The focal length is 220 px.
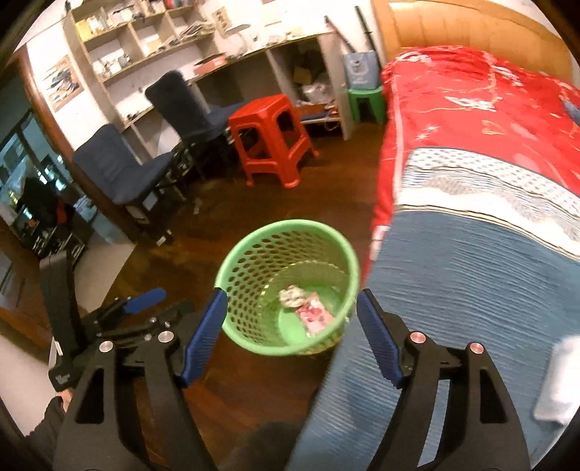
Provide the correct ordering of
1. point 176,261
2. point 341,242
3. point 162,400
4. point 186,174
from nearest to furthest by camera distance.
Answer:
1. point 162,400
2. point 341,242
3. point 176,261
4. point 186,174

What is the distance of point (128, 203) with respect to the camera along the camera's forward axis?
39.01 inches

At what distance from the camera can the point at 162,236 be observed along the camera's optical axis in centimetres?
130.9

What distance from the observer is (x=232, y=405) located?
1.949ft

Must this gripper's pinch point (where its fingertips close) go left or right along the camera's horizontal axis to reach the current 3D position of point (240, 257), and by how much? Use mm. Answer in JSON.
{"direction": "left", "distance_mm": 110}

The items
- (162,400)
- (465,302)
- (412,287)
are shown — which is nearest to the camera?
(162,400)

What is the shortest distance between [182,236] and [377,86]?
1677 mm

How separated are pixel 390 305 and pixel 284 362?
58.6 centimetres

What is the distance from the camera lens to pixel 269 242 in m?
0.489

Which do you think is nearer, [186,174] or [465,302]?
[465,302]

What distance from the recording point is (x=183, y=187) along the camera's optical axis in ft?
4.398

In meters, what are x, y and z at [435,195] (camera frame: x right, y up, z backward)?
(0.213, 0.057, -0.278)

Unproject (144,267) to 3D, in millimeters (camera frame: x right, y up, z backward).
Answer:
(-959, -221, -1221)

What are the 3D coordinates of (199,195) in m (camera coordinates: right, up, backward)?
(-0.665, 0.281, -1.510)

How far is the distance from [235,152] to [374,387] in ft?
5.677

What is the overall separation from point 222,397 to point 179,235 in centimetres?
100.6

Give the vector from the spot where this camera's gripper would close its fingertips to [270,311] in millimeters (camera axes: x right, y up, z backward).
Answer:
(-56, -167, -430)

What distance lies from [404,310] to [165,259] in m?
1.328

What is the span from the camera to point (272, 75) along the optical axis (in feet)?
5.134

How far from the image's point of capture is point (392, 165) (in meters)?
0.400

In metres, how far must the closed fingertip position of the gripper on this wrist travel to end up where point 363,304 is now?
0.044

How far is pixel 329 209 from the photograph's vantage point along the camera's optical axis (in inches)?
40.79

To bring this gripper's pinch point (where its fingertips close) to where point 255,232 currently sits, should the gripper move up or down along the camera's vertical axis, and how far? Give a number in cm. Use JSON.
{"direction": "up", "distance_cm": 4.0}

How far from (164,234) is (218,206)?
397 mm

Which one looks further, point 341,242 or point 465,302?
point 341,242

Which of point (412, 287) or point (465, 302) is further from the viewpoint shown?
point (412, 287)

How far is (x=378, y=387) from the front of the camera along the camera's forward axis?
0.155 meters
